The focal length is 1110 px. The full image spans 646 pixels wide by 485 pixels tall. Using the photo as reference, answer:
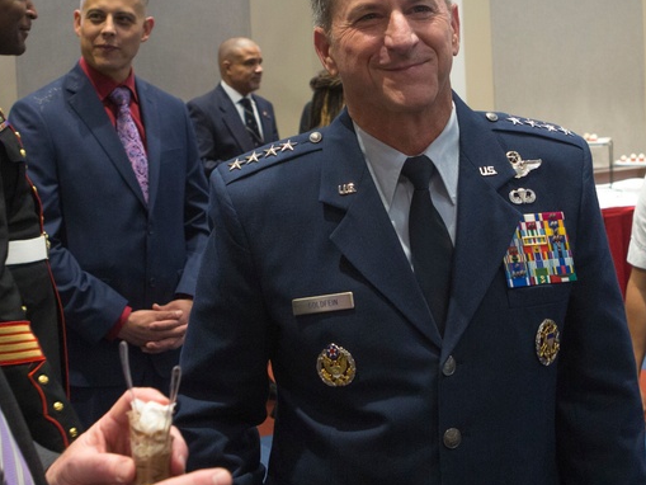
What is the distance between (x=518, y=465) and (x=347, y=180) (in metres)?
0.53

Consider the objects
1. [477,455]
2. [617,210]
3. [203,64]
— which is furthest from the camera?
[203,64]

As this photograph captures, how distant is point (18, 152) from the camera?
2582mm

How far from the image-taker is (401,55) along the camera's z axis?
183 cm

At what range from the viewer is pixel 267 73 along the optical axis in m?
8.37

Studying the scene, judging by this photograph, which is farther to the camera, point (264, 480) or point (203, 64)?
point (203, 64)

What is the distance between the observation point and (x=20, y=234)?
8.70ft

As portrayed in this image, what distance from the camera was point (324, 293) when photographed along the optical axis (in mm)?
1791

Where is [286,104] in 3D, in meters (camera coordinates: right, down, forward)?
(-0.28, -1.05, 8.38)

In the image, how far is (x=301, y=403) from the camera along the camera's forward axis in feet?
6.04

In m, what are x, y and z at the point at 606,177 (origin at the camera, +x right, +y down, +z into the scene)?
(2.25, -0.52, 8.84)

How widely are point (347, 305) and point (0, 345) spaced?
0.95 metres

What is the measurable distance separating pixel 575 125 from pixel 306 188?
827 centimetres

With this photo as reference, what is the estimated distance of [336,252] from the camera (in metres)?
1.81

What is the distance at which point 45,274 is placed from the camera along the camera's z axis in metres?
2.73

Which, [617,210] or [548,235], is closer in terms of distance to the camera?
[548,235]

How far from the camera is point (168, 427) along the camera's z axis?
1165 millimetres

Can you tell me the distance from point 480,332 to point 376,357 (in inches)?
6.7

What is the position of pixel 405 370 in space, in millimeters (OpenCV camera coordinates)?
(129, 198, 1747)

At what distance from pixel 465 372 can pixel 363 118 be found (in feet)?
1.57

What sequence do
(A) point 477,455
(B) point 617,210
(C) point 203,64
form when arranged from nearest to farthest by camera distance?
(A) point 477,455, (B) point 617,210, (C) point 203,64

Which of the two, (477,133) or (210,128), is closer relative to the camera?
(477,133)

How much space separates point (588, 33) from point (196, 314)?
8.50m
